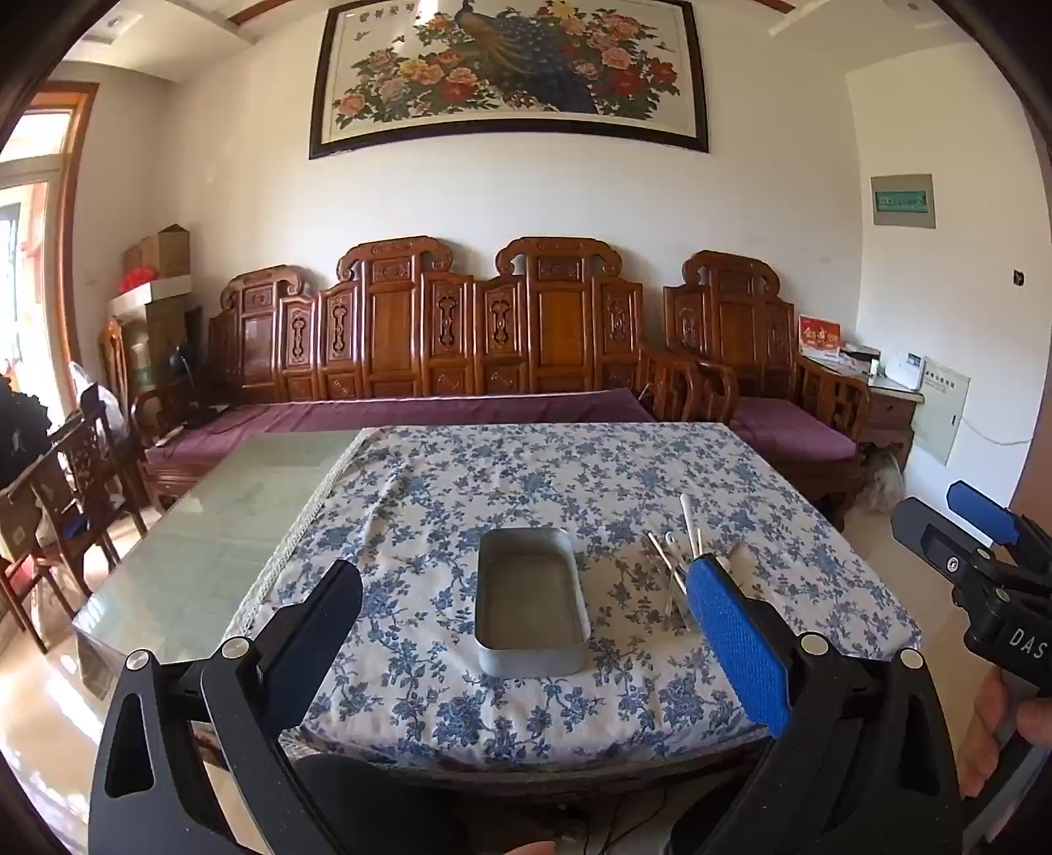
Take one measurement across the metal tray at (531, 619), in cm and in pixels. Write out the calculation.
True size ≈ 13.5 cm
Edge pixels: (475, 604), (583, 600)
Apparent size = √((583 - 475)² + (604 - 600)²) = 108 px
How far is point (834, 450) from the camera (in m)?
1.128
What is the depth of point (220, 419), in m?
1.420
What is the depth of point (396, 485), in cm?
75.6
